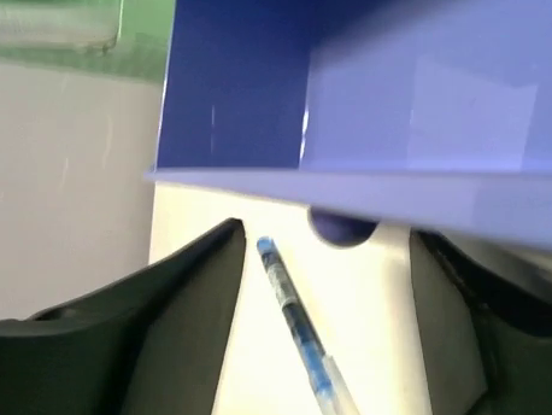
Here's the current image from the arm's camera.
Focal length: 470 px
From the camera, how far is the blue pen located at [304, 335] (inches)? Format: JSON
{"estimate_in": 9.2}

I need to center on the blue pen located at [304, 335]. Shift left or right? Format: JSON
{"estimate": "left"}

